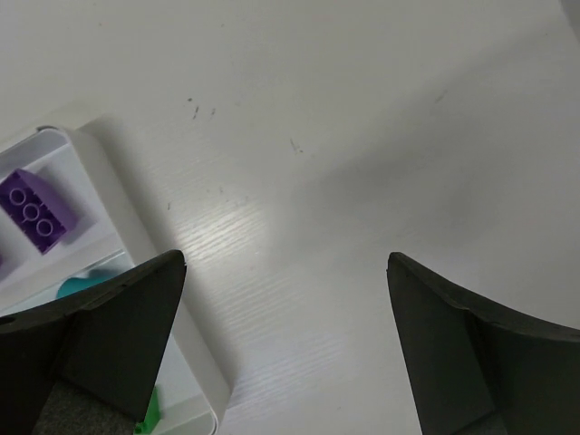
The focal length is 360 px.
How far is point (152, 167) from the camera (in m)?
0.29
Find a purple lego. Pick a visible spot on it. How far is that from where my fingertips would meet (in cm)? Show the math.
Where the fingertips would meet: pixel (284, 260), depth ≈ 14.9 cm
Purple lego: pixel (37, 208), depth ≈ 27.4 cm
Forward = object depth - fingertip depth = 27.4 - 14.9 = 12.5 cm
Right of the fingertips ≈ -19.7 cm
Down from the fingertips ≈ -2.4 cm
Distance = sqrt(forward^2 + right^2 + down^2) = sqrt(12.5^2 + (-19.7)^2 + (-2.4)^2) = 23.5 cm
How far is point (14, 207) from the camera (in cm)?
27.8
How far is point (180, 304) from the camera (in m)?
0.29
